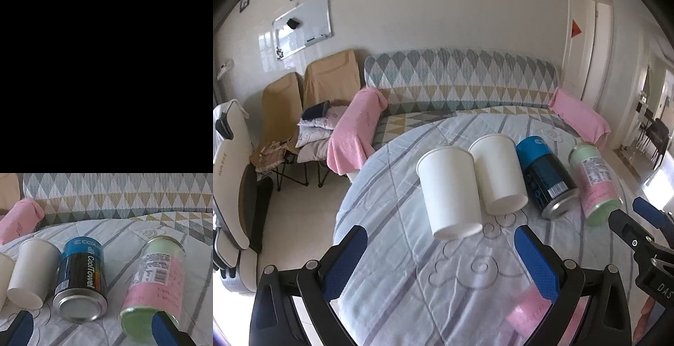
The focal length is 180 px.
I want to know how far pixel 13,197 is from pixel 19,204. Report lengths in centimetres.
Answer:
22.0 centimetres
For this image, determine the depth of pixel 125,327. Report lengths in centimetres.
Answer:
18.4 centimetres
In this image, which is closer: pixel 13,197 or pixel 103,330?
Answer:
Pixel 103,330
